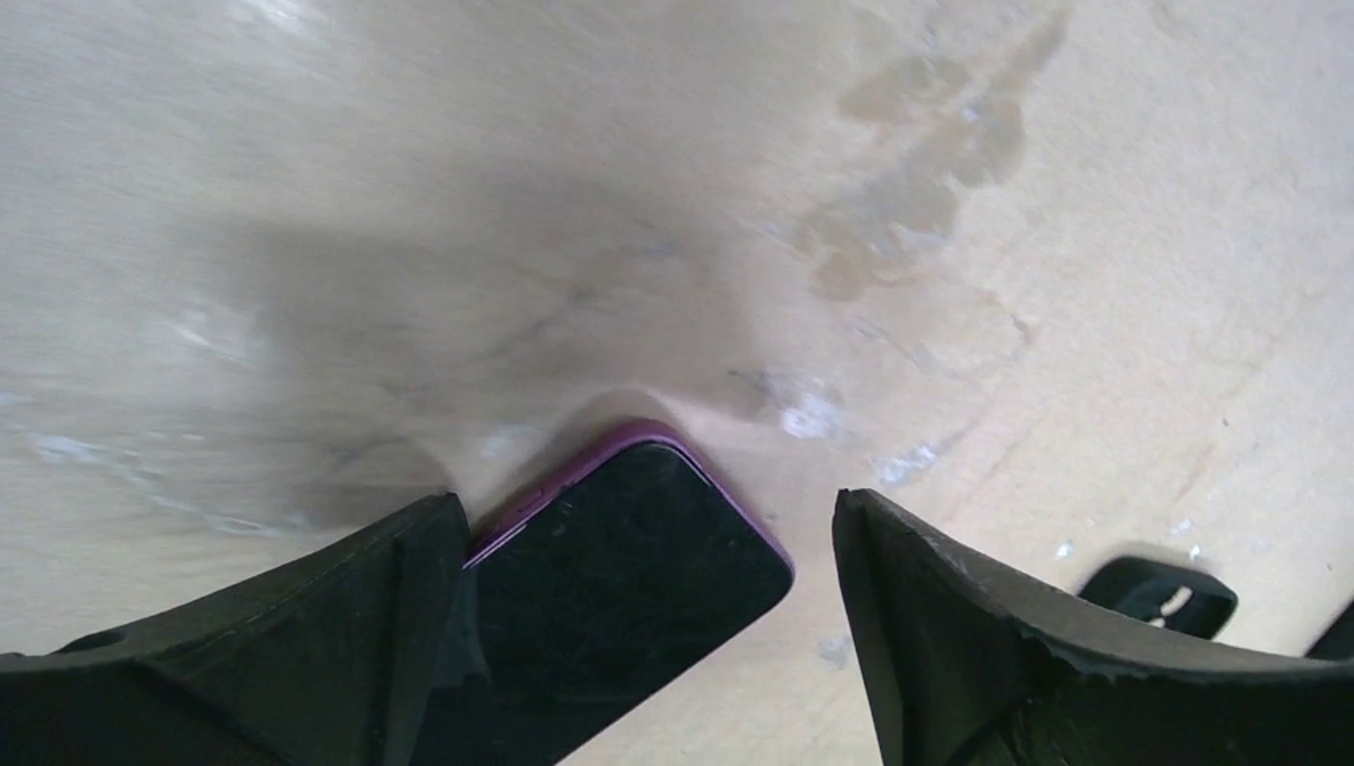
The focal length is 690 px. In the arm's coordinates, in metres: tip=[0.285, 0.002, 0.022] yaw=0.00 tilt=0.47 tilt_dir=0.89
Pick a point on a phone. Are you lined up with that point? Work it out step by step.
Phone: at (623, 559)
Spot straight below the gripper: (642, 487)
Offset right in the picture ≈ -0.005 m
Offset up in the picture ≈ -0.019 m
Picture right, in the arm's axes = (cos(yaw), sin(yaw)) = (cos(0.00), sin(0.00)) = (1.000, 0.000)
Picture up, in the arm's axes = (-sin(yaw), cos(yaw)) = (0.000, 1.000)
Move = offset right × picture right + offset up × picture up = -0.005 × (1.000, 0.000) + (-0.019) × (0.000, 1.000) = (-0.005, -0.019) m
New position = tip + move = (0.285, 0.002) + (-0.005, -0.019) = (0.280, -0.017) m
Length of the move = √((-0.005)² + (-0.019)²) = 0.01965 m
Lined up (within 0.02 m)? 0.01965 < 0.02, so yes
